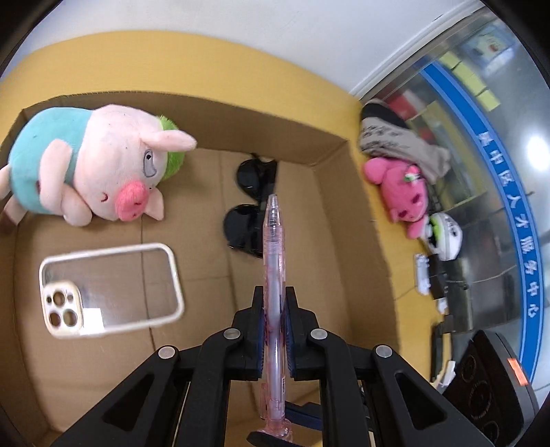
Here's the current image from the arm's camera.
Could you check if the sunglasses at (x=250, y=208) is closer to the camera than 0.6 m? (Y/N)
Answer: Y
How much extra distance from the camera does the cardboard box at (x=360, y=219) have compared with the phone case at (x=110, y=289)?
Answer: 0.124 m
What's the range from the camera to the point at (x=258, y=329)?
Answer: 0.083 m
